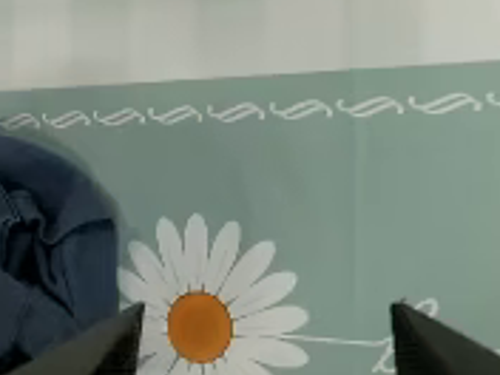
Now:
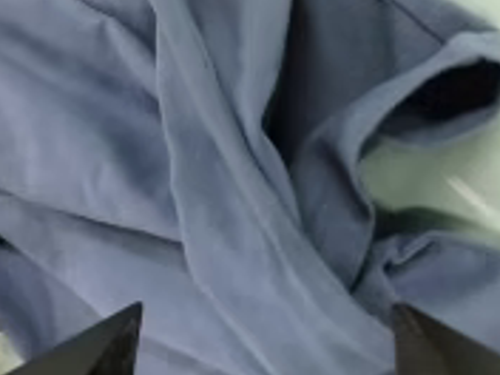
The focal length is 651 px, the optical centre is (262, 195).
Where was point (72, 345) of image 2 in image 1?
on the gripper
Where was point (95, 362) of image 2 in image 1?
on the gripper
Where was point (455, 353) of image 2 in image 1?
on the gripper
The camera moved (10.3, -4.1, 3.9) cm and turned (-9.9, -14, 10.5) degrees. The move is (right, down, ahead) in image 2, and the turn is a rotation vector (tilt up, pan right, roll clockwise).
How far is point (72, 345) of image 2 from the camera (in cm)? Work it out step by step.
In image 1: it moves with the camera, so can't triangulate
Depth ≈ 15.9 cm
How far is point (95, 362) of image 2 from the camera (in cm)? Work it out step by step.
In image 1: it moves with the camera, so can't triangulate
Depth ≈ 15.2 cm
